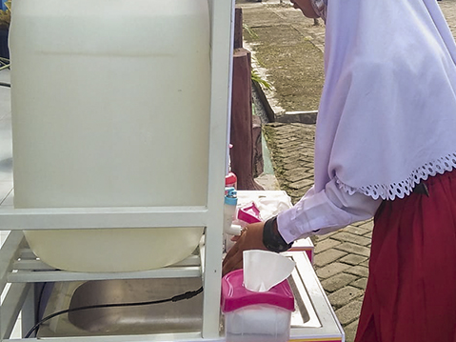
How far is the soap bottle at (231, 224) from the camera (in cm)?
177.4
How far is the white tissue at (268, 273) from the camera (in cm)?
141.3
